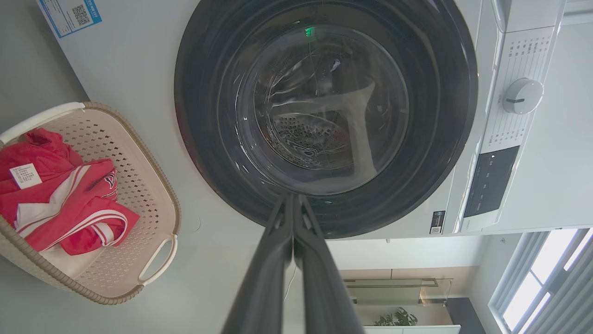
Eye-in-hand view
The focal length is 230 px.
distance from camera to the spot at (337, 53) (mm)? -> Maybe 360 millimeters.
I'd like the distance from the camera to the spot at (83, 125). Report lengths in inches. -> About 12.4 inches from the camera.
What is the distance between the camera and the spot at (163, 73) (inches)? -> 14.0 inches.
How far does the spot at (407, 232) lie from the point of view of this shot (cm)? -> It's roughly 48.3 centimeters from the lens.
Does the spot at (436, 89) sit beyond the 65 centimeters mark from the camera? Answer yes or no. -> No
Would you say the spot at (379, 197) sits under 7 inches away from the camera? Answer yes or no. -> No
